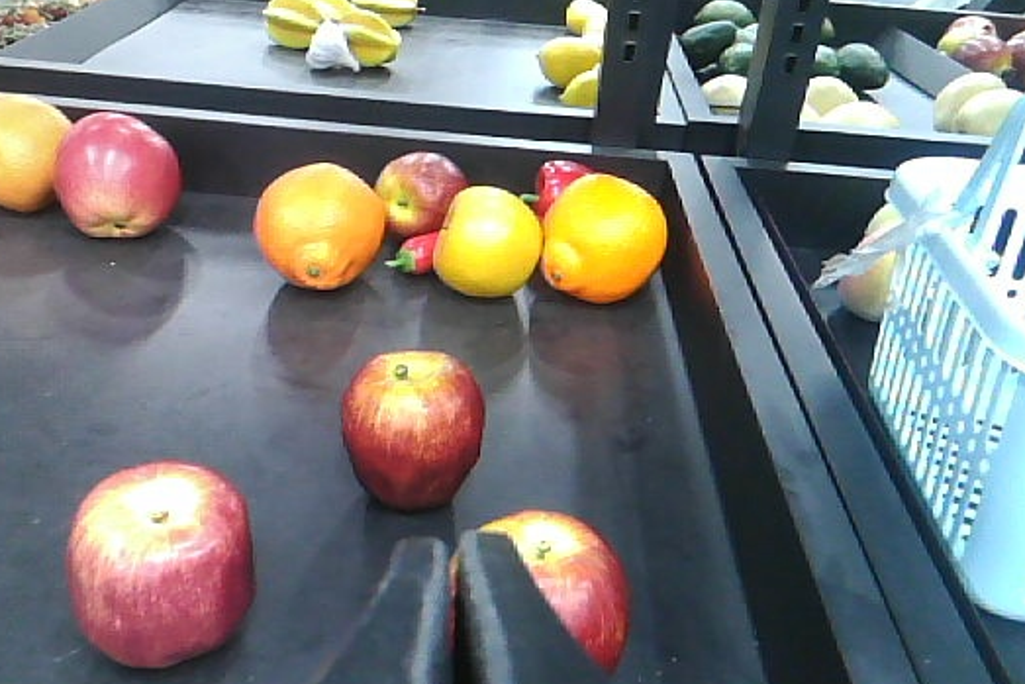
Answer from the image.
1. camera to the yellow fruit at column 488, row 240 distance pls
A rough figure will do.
I'd say 70cm.
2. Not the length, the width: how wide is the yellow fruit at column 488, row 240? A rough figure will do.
Roughly 7cm.
